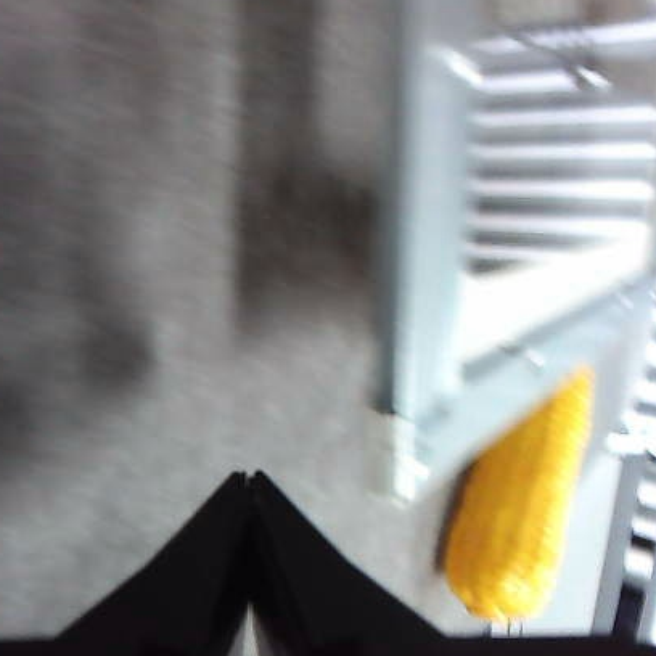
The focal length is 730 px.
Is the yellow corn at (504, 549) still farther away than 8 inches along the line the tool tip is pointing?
No
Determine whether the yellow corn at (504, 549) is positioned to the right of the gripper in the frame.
Yes
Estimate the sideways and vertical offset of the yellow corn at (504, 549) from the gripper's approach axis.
4.0 inches right; 4.2 inches down
